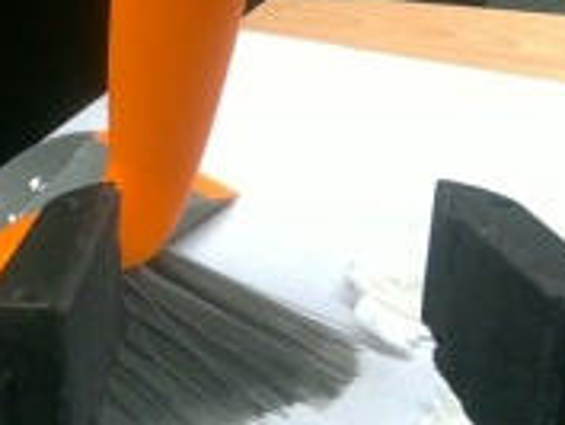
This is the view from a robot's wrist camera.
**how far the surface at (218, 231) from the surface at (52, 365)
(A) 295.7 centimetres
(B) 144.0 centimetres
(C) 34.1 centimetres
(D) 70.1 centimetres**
(C) 34.1 centimetres

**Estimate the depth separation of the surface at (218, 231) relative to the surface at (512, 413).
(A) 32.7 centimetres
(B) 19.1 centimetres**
(A) 32.7 centimetres

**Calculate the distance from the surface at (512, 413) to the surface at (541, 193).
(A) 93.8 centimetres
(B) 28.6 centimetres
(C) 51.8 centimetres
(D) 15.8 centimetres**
(B) 28.6 centimetres

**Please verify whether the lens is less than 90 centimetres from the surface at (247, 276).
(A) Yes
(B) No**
(A) Yes

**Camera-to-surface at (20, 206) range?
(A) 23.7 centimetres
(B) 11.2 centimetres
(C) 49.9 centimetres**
(C) 49.9 centimetres

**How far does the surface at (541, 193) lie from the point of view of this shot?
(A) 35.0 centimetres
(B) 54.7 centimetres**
(A) 35.0 centimetres

